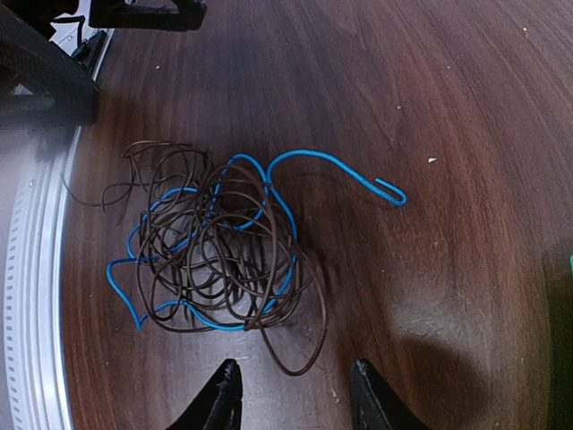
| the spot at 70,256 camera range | 8.1 inches |
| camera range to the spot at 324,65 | 7.4 inches |
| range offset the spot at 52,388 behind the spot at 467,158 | 1.2 inches |
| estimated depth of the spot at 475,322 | 4.7 inches |
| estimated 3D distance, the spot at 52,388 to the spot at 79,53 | 15.7 inches |
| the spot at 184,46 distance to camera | 9.5 inches |
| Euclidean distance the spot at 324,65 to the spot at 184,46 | 5.7 inches |
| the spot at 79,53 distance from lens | 12.0 inches |
